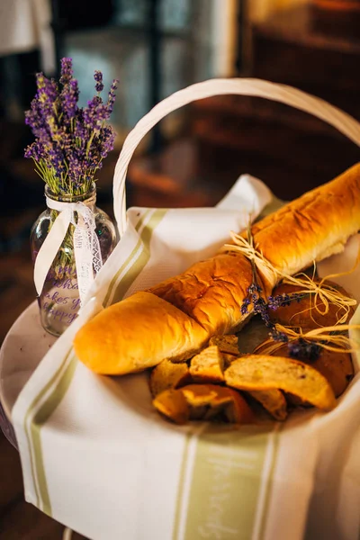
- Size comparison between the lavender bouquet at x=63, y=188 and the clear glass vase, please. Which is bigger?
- The lavender bouquet
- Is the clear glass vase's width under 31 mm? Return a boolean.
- False
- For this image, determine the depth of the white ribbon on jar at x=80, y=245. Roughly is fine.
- Approx. 825 mm
